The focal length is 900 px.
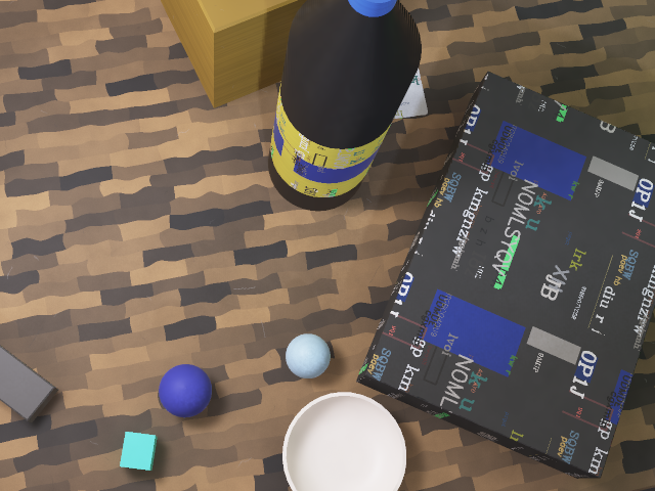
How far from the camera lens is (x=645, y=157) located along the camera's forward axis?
797 mm

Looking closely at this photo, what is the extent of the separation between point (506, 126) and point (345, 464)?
32.2 cm

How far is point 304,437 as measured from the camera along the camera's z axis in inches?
29.20

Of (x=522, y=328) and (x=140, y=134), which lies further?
(x=140, y=134)

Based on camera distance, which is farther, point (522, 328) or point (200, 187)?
point (200, 187)

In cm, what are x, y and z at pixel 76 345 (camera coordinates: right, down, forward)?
(-21.0, 8.3, 74.5)

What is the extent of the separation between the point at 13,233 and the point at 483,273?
0.40 m

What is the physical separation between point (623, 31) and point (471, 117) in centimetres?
21.6

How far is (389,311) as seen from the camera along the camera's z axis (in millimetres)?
744

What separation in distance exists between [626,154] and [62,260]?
1.636ft

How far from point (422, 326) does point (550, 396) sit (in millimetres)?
118

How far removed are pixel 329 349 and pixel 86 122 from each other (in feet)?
0.97

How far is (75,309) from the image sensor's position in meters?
0.75

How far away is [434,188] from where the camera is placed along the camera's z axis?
81.6 cm

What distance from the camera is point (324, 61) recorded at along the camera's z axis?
0.56 meters

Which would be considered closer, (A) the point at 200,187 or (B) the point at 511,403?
(B) the point at 511,403

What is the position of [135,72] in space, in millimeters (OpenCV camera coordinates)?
(-174, -158, 813)

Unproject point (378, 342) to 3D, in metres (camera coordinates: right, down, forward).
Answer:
(0.041, 0.078, 0.729)

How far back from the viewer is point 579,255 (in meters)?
0.77

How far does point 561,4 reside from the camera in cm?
88.5

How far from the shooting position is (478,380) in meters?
0.73
